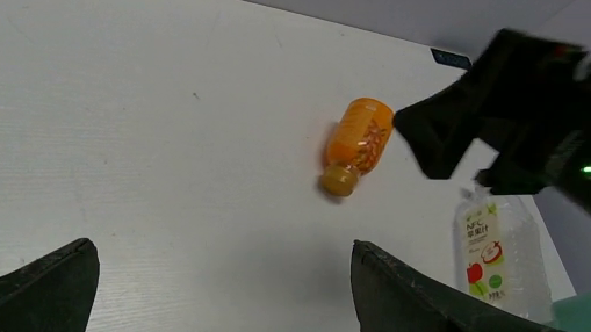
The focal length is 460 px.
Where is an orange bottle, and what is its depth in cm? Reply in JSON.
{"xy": [359, 137], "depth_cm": 52.9}
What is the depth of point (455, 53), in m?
0.832
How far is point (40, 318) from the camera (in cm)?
10.8
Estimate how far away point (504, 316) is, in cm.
8.4
